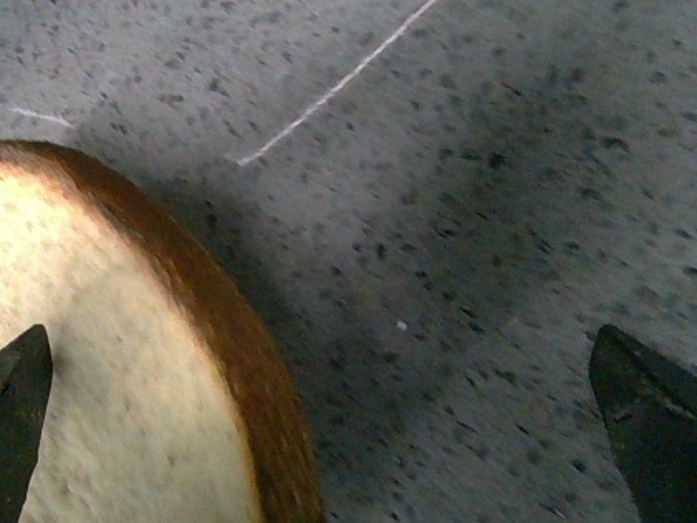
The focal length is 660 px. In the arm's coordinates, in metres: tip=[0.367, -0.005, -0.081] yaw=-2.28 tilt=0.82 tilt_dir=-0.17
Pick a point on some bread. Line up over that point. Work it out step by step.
Bread: at (174, 477)
Going straight down, the gripper lands at: (356, 337)
Gap right in the image ≈ -0.013 m
Gap up in the image ≈ -0.018 m
Image right, in the arm's axes = (cos(yaw), sin(yaw)) = (cos(-2.28), sin(-2.28)) = (-0.651, -0.759)
Image up, in the arm's axes = (-sin(yaw), cos(yaw)) = (0.759, -0.651)
Move = gap right · image right + gap up · image up = -0.013 · (-0.651, -0.759) + (-0.018) · (0.759, -0.651) = (-0.005, 0.022) m
New position = tip + move = (0.367, -0.005) + (-0.005, 0.022) = (0.362, 0.017) m
Distance to move = √((-0.005)² + 0.022²) = 0.023 m
Already lined up (within 0.02 m)? 0.023 ≥ 0.02, so no
